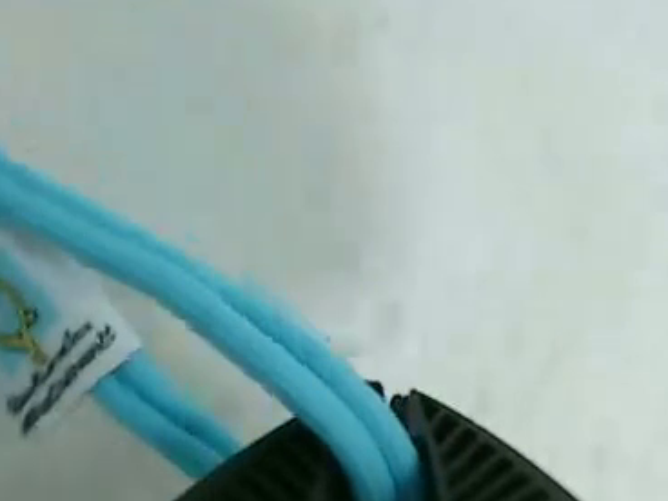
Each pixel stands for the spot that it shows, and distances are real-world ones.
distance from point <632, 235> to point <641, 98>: 25 mm.
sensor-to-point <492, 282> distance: 154 mm.
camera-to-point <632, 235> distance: 149 mm.
